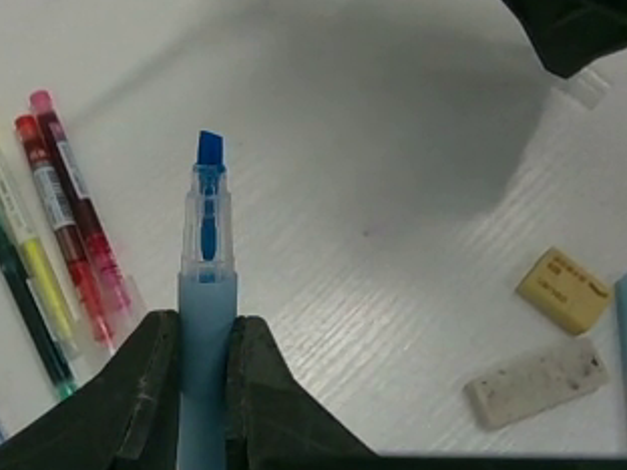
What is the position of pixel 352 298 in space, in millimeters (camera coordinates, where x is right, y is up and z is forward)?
(16, -27, 338)

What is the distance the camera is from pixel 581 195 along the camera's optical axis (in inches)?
14.31

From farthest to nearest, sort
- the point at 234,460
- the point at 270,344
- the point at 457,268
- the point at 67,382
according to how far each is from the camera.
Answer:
the point at 457,268
the point at 67,382
the point at 270,344
the point at 234,460

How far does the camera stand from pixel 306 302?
33.5 cm

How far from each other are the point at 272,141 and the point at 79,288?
0.11 meters

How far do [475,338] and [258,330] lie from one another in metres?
0.22

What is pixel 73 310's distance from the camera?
32.2cm

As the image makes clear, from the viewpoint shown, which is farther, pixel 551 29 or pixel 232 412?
pixel 551 29

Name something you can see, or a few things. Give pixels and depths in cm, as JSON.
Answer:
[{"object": "blue highlighter", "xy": [205, 416], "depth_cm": 14.0}]

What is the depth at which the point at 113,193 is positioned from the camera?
0.34 metres

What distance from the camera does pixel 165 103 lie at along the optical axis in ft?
1.18

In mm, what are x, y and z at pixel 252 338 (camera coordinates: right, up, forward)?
(-10, -17, 129)

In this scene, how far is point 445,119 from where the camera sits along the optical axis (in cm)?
37.0

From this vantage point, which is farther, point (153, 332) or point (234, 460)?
point (153, 332)

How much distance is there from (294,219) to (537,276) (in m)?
0.10

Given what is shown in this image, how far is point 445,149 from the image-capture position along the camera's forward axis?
36.5 centimetres

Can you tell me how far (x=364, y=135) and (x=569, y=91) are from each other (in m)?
0.10

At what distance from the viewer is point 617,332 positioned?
34.3 centimetres
